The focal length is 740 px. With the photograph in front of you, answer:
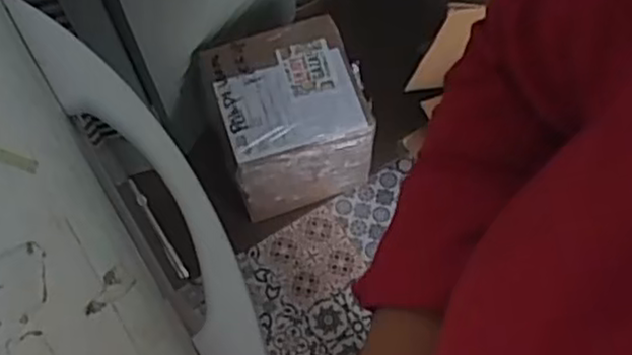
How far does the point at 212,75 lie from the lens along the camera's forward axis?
46.16 inches

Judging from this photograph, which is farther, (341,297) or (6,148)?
(341,297)

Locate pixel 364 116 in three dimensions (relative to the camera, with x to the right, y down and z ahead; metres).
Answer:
(0.075, -0.094, 1.152)

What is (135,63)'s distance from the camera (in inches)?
41.80

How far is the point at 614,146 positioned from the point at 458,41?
2.890 ft

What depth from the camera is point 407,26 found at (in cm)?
173.6

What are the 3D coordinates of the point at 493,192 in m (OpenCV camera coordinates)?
(0.070, 0.006, 0.293)

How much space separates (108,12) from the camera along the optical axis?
96.4 centimetres

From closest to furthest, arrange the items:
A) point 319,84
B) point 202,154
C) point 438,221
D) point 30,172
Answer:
1. point 438,221
2. point 30,172
3. point 319,84
4. point 202,154

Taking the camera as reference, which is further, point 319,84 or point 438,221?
point 319,84

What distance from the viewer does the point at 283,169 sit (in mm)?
1164

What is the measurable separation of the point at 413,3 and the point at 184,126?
672 mm

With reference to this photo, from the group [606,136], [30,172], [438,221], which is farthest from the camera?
[30,172]

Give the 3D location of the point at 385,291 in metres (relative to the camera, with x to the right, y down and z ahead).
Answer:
(0.029, 0.047, 0.302)

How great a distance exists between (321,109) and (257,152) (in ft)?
0.400

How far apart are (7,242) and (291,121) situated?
0.784m

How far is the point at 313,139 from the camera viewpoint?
1131mm

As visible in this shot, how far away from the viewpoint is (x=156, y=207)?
406 millimetres

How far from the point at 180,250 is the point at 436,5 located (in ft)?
4.730

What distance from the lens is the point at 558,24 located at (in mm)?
295

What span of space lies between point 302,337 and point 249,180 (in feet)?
0.957

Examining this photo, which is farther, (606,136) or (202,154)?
(202,154)

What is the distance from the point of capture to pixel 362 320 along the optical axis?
4.204 ft
